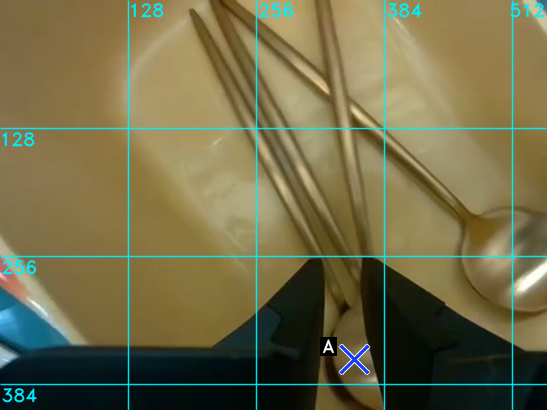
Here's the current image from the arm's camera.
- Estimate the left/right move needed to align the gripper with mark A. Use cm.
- right 0.8 cm
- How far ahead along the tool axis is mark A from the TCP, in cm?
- 1.2 cm
